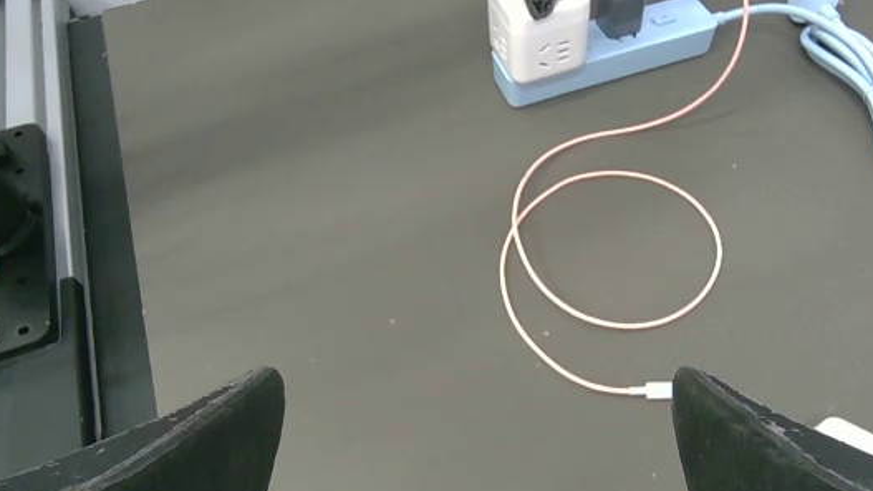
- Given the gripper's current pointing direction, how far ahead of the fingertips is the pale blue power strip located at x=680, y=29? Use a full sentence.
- The fingertips would draw level with the pale blue power strip located at x=680, y=29 after a forward move of 15.3 inches.
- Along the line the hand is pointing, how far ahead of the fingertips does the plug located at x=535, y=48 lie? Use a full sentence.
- The gripper's remaining advance to be level with the plug located at x=535, y=48 is 12.9 inches.
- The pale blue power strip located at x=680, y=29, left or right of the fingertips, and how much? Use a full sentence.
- The left/right displacement of the pale blue power strip located at x=680, y=29 relative to the tool tip is 5.8 inches right.
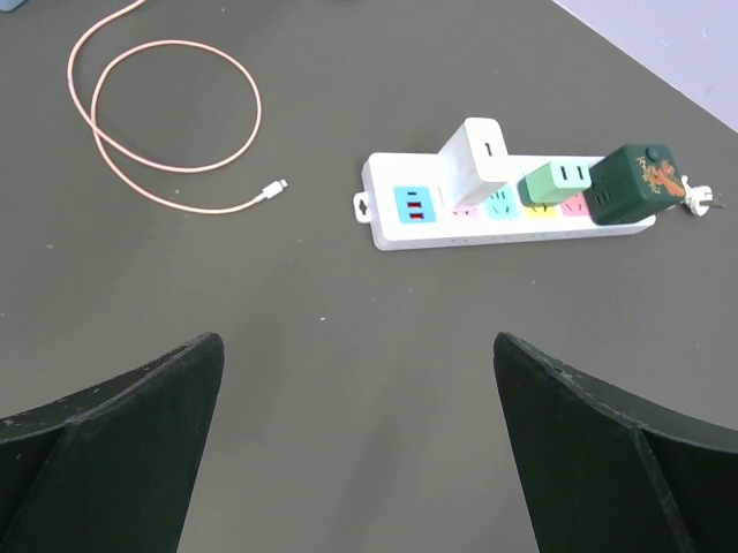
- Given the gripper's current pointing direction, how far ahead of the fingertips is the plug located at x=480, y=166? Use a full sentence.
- The fingertips would draw level with the plug located at x=480, y=166 after a forward move of 7.9 inches.
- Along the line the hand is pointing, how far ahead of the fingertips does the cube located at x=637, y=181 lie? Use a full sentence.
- The gripper's remaining advance to be level with the cube located at x=637, y=181 is 9.0 inches.
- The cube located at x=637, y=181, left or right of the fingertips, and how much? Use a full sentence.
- The left/right displacement of the cube located at x=637, y=181 relative to the tool tip is 9.2 inches right.
